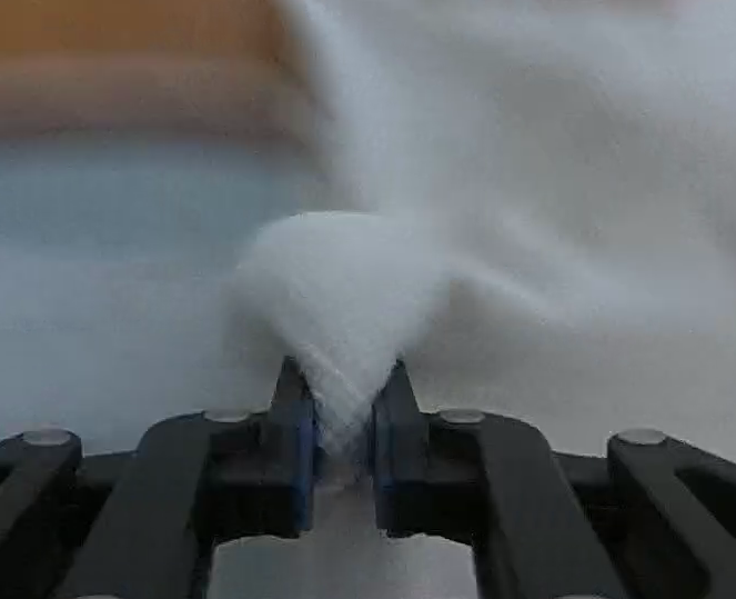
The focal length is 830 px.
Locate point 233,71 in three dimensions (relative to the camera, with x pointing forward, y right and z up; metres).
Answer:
(0.248, -0.042, 0.070)

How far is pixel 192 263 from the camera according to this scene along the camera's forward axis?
20.4 cm

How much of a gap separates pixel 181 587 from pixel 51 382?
12.5 centimetres

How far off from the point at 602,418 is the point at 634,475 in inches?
4.20

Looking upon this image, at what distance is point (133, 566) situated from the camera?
0.242 ft

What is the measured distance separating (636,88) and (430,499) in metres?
0.183

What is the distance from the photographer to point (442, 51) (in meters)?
0.246

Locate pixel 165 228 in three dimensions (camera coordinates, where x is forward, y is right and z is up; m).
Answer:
(0.211, -0.053, 0.018)

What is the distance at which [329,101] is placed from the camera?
23.1cm

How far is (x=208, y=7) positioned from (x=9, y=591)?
0.238m

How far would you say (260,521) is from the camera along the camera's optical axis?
0.340 ft

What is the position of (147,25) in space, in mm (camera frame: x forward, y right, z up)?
(264, -75, 93)

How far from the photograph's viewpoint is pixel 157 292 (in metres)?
0.199

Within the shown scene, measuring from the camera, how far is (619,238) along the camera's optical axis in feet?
0.726

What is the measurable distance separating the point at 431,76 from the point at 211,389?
0.119 metres

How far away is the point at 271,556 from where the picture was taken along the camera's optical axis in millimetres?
166

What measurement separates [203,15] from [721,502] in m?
0.237

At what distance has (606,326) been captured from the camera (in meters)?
0.206
